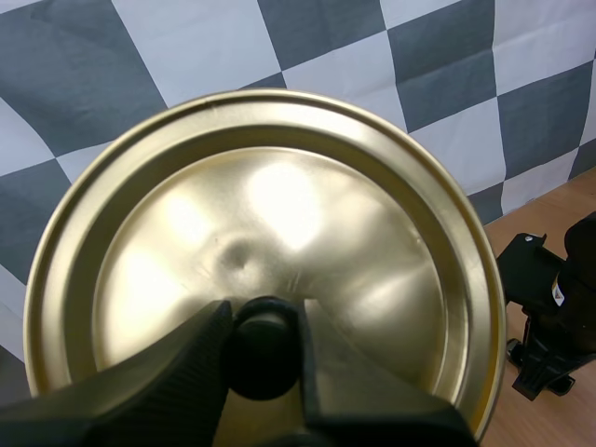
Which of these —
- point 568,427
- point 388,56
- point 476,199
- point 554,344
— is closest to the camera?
point 554,344

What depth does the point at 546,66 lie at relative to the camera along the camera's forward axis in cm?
56.2

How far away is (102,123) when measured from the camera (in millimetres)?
452

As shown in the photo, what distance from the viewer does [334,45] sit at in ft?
1.582

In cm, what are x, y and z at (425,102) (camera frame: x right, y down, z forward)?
(18.3, -18.2, 54.9)

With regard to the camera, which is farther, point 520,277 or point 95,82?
point 95,82

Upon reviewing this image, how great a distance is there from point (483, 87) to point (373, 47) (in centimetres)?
19.5

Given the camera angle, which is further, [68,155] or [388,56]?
[388,56]

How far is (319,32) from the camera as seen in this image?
18.56 inches

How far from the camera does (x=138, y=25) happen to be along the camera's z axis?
423 millimetres

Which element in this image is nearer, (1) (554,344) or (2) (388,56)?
(1) (554,344)

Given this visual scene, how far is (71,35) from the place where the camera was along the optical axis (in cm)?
41.0

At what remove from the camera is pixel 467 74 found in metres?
0.542

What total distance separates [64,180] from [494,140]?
2.135 feet

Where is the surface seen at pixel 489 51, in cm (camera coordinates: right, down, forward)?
(27.4, -25.4, 53.2)

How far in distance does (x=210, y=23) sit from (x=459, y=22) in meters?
0.339

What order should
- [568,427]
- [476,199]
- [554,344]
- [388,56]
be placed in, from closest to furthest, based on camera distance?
[554,344] → [568,427] → [388,56] → [476,199]

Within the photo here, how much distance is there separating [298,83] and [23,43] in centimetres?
31.9

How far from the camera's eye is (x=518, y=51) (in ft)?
1.777

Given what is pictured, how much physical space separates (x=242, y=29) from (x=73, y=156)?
269mm

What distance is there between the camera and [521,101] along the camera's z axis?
1.904 feet

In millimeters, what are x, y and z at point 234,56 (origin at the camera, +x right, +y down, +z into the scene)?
(-90, -213, 461)

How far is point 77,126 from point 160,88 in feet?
0.368
